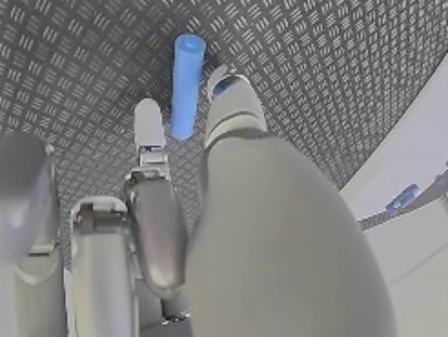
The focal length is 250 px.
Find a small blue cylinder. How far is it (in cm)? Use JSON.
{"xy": [186, 86], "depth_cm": 11.9}
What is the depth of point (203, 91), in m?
0.143
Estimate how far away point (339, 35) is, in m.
0.127
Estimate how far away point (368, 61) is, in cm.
14.5
